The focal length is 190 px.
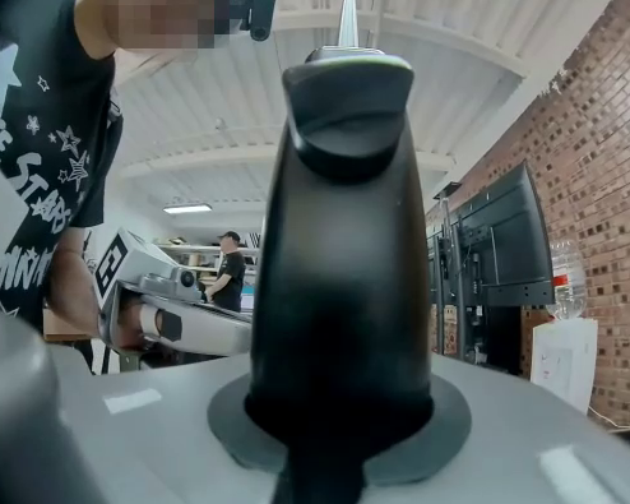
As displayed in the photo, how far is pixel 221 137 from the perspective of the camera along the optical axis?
1911 mm

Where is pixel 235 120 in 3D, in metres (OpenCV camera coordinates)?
(-0.843, -1.295, 1.696)

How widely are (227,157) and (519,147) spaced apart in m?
2.753

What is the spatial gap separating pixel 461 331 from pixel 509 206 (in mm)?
637

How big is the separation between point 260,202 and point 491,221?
3.287 m

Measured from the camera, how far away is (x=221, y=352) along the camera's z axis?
0.125 meters

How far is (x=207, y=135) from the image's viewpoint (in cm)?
188.5

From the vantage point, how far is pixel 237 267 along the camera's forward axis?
5.959ft

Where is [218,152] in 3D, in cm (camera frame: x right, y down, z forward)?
(-116.4, -114.5, 207.0)

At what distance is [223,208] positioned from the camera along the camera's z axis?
3362mm

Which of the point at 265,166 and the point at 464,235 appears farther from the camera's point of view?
the point at 265,166

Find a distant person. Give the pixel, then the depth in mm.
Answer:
(231, 267), 1795 mm

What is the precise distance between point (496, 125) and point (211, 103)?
2534 millimetres

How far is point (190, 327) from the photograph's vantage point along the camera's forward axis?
132 mm

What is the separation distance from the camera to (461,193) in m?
1.616

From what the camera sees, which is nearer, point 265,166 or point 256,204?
point 265,166

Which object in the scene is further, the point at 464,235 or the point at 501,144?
the point at 501,144

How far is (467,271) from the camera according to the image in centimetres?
79.4
